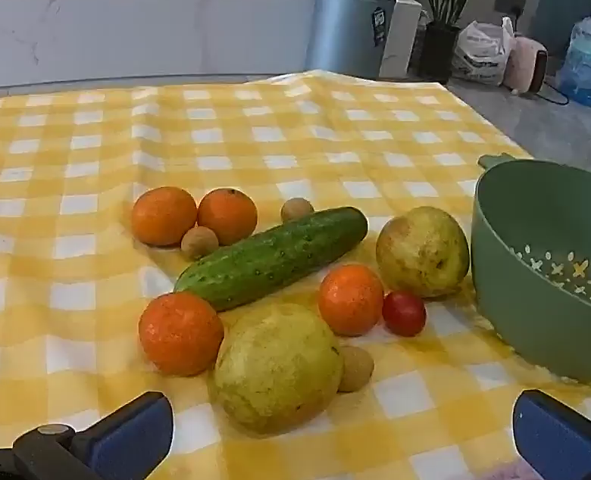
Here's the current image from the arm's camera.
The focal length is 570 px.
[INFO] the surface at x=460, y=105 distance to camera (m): 0.73
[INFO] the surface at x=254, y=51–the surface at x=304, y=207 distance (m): 1.48
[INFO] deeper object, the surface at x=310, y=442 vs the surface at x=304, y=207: surface at x=304, y=207
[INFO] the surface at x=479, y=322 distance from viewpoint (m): 0.37
